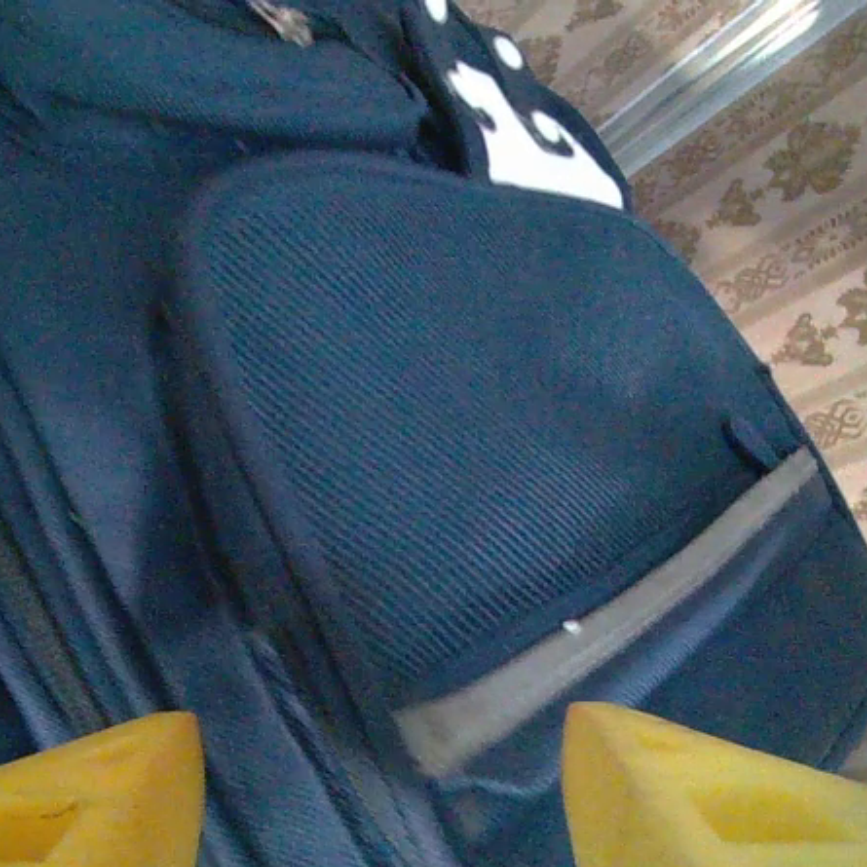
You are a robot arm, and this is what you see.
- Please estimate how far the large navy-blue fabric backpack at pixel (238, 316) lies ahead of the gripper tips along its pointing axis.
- 5.2 cm.
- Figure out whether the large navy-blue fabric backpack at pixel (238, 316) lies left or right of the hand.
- Left.
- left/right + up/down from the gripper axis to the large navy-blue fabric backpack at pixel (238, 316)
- Left: 2.3 cm; up: 4.0 cm.
